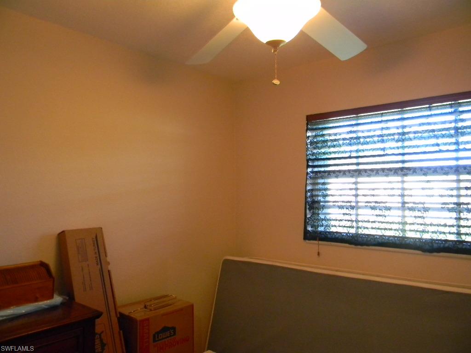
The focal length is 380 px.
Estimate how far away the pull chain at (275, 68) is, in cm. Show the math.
Opposite edges: (276, 49), (276, 85)
Real size ≈ 12.7 cm
Size in pixels = 85 - 49 = 36 px
Depth = focal length * real size / size in pixels = 380 * 12.7 / 36 = 134.1 cm
